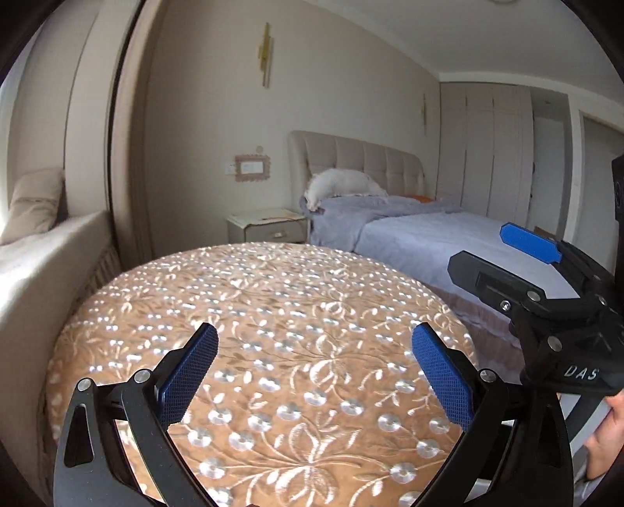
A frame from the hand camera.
**Question:** Say the depth of the point at x=240, y=92.
**Answer:** The depth is 1.34 metres.

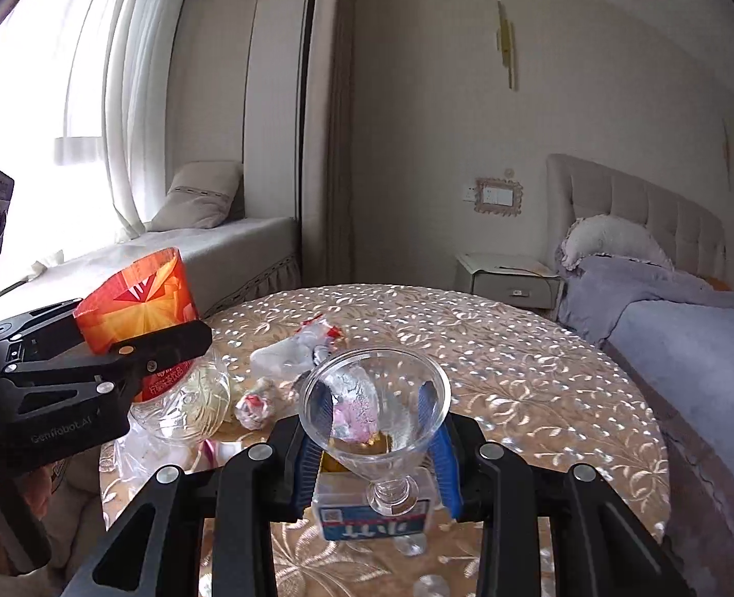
**Question:** Say the depth of the point at x=266, y=137.
**Answer:** The depth is 1.17 metres.

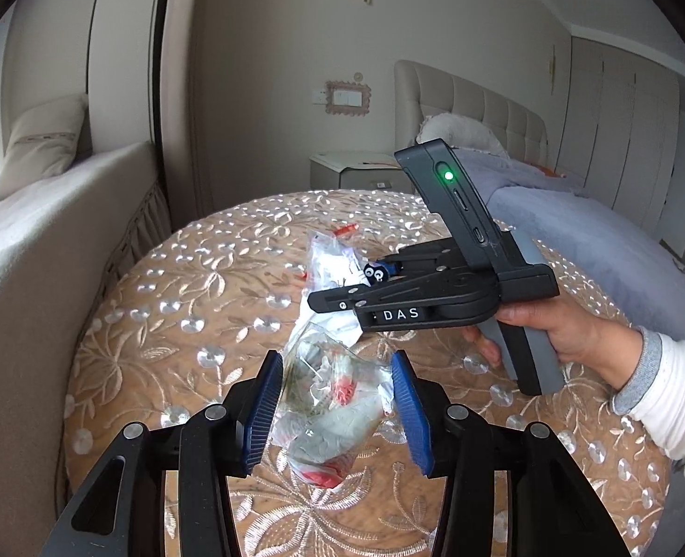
**Question:** Say the depth of the point at x=295, y=47.
**Answer:** The depth is 1.09 metres.

